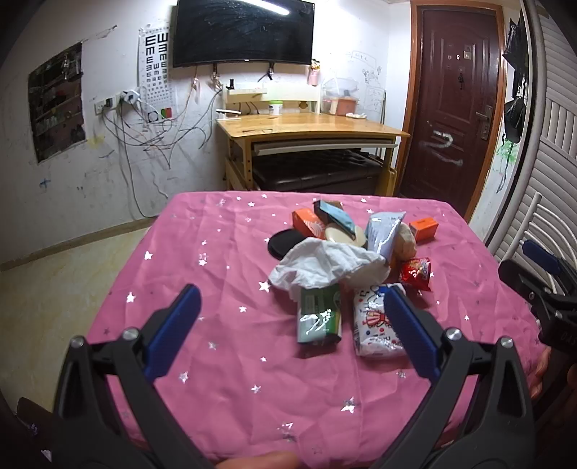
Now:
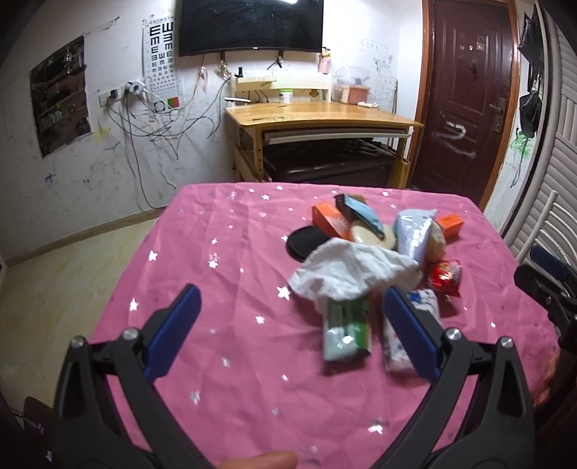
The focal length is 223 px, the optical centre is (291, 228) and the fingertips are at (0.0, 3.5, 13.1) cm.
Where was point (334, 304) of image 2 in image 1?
[307, 293]
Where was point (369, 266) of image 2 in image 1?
[337, 259]
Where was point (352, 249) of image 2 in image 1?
[323, 246]
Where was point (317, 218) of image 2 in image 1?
[297, 222]
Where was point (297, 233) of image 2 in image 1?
[278, 235]
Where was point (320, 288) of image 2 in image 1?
[294, 279]
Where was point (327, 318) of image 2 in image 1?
[301, 306]
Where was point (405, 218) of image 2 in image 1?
[376, 220]
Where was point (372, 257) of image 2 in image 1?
[340, 253]
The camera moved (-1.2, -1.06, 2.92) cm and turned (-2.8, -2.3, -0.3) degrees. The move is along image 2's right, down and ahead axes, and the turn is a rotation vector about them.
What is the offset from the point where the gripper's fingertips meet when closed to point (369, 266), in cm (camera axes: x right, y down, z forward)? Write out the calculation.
Same point in image 1: (337, 259)
Lens distortion: too large to triangulate
Depth ≈ 16.7 cm
Right of the camera ≈ 6.1 cm
Down from the camera ≈ 3.0 cm
Offset = (right, down, depth) - fingertips = (6.1, 3.0, 16.7) - (0.0, 3.5, 13.1) = (6.1, -0.5, 3.6) cm
Between the fingers? no
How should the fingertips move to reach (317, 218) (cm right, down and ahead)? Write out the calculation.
Same point in image 1: (297, 222)
Lens distortion: small
Corrected for the turn = (297, 222) rotated by (2.8, 2.3, 0.3) degrees = (306, 211)
Parallax in x = 306 - 317 = -11 px
Pixels from centre = 306 - 291 = 15 px
Depth = (focal length × move right - pixels from centre × move ahead) / parallax = (223 × (-1.2) - 15 × 2.92) / (-11) = (-267.6 - 43.8) / (-11) = -311.4 / (-11) = 28.3 cm
Right of the camera = (x - centre x) × depth / focal length = (317 - 291) × 28.3 / 223 = 3.3 cm
Down from the camera = (y - centre y) × depth / focal length = (218 - 228) × 28.3 / 223 = -1.3 cm
Offset = (right, down, depth) - fingertips = (3.3, -1.3, 28.3) - (0.0, 3.5, 13.1) = (3.3, -4.8, 15.2) cm
Between the fingers? no
